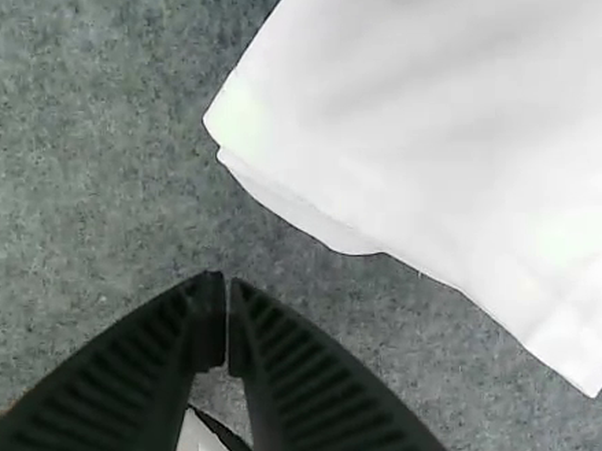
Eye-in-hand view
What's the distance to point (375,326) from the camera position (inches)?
Somewhere near 10.1in.

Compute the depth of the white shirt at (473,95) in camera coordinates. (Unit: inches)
Close to 7.0in.

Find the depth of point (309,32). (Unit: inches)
The depth is 6.6in.

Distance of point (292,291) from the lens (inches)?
Depth: 9.9in.

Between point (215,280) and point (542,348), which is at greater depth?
That would be point (542,348).

